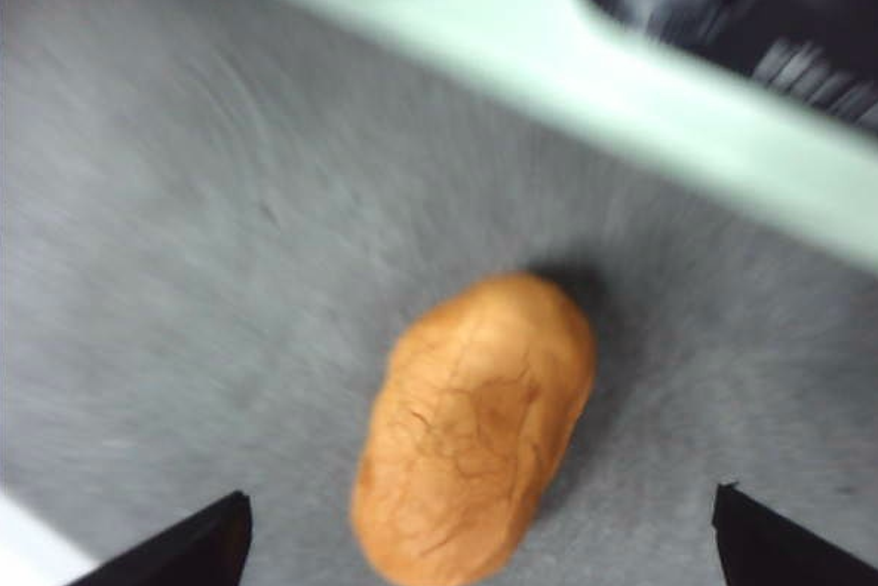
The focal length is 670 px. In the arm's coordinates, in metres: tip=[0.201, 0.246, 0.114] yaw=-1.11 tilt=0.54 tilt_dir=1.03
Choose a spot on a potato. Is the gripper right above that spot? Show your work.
Potato: pixel (481, 398)
Spot straight below the gripper: (536, 485)
Error right in the picture ≈ -0.013 m
Error up in the picture ≈ 0.021 m
Picture right, in the arm's axes = (cos(yaw), sin(yaw)) = (cos(-1.11), sin(-1.11)) = (0.445, -0.896)
Picture up, in the arm's axes = (-sin(yaw), cos(yaw)) = (0.896, 0.445)
Move = error right × picture right + error up × picture up = -0.013 × (0.445, -0.896) + 0.021 × (0.896, 0.445) = (0.013, 0.021) m
New position = tip + move = (0.201, 0.246) + (0.013, 0.021) = (0.214, 0.267) m
Length of the move = √(0.013² + 0.021²) = 0.025 m
Lined up (within 0.02 m)? 0.025 ≥ 0.02, so no
